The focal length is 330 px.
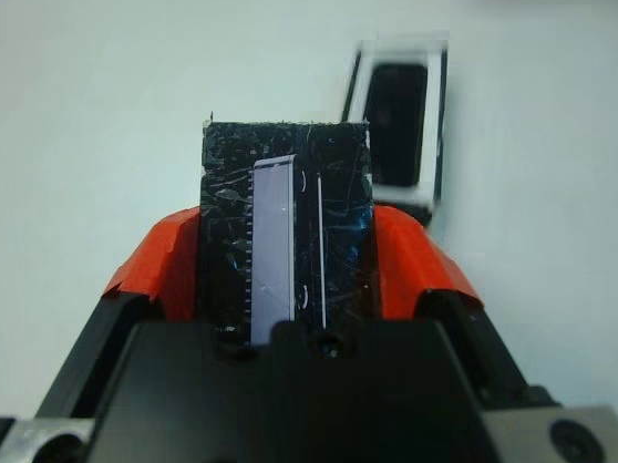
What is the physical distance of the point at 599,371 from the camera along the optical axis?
12.0 cm

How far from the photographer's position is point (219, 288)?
3.95 inches

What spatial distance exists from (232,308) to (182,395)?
0.052 metres

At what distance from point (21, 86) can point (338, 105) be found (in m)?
0.229

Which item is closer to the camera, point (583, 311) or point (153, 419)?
point (153, 419)

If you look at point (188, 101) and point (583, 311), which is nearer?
point (583, 311)

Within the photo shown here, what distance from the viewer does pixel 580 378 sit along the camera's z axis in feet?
0.394

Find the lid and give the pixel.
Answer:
[282,217]

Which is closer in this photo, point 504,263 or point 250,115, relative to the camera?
point 504,263

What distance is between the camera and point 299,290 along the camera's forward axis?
99mm

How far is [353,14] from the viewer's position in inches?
9.27

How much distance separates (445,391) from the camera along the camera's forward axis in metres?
0.049

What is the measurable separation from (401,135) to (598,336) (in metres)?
0.109

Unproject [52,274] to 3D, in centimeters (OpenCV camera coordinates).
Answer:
(-13.0, 2.1, 16.0)

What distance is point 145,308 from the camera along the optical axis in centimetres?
7.3

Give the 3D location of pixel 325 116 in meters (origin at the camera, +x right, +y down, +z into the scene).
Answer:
(0.009, -0.065, 0.195)

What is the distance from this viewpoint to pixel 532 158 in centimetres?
16.6

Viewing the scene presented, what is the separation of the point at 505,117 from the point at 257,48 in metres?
0.161
